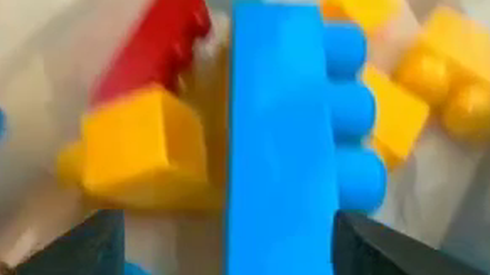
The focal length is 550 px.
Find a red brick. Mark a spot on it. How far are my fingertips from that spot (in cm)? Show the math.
Where the fingertips would meet: pixel (231, 232), depth ≈ 10.9 cm
Red brick: pixel (165, 32), depth ≈ 23.2 cm
Forward = object depth − fingertip depth = 23.2 − 10.9 = 12.3 cm
Right of the fingertips ≈ -1.6 cm
Down from the fingertips ≈ -6.4 cm
Total distance = √(forward² + right² + down²) = √(12.3² + (-1.6)² + (-6.4)²) = 14.0 cm
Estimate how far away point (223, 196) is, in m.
0.22
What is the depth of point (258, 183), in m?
0.19
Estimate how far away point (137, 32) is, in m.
0.23
